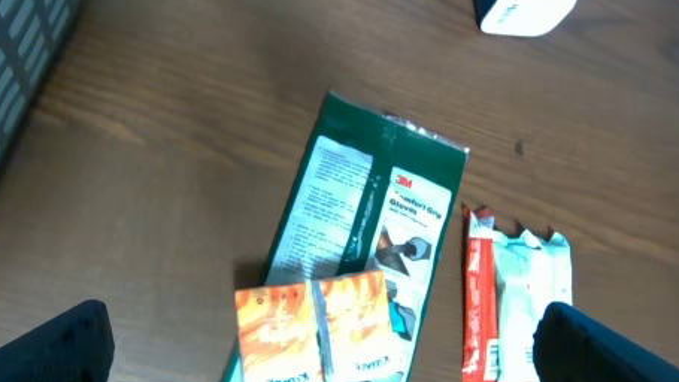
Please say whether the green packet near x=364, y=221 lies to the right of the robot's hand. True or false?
true
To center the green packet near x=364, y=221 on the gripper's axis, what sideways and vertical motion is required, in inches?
right: 1 / down: 6
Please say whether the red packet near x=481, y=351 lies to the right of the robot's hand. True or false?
true
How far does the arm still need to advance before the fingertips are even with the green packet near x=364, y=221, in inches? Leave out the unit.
11
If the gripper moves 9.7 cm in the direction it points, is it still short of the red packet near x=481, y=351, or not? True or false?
true
